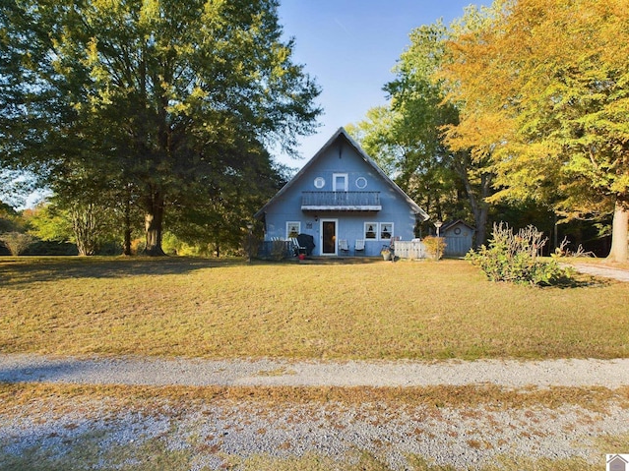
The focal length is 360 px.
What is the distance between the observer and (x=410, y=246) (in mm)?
18115

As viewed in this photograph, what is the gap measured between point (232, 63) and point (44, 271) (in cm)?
1213

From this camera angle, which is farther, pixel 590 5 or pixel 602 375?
pixel 590 5

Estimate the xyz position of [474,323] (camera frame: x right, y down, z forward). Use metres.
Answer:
(3.23, 1.76, 7.24)

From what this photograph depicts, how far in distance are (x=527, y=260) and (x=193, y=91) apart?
14843mm

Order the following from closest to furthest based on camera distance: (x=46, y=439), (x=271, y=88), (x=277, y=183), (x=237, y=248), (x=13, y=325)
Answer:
1. (x=46, y=439)
2. (x=13, y=325)
3. (x=271, y=88)
4. (x=277, y=183)
5. (x=237, y=248)

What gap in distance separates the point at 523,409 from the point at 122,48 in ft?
68.6

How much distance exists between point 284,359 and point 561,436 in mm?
3420

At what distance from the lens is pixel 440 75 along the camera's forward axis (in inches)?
677

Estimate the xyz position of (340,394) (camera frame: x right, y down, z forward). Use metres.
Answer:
(0.29, 1.84, 4.15)

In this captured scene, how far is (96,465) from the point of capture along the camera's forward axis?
113 inches

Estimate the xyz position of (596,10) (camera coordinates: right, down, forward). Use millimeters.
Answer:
(8952, -7167, 11475)

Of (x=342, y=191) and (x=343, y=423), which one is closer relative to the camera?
(x=343, y=423)

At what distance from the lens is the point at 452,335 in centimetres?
649

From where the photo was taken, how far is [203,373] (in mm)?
4851

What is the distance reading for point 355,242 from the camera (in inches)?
867

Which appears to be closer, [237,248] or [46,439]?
[46,439]

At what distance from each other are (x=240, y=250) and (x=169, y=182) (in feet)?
49.1

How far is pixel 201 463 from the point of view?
2910 mm

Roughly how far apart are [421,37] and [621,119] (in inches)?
853

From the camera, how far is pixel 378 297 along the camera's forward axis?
9336 mm

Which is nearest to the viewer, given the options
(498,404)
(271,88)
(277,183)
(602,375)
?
(498,404)

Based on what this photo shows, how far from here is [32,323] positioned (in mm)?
7123
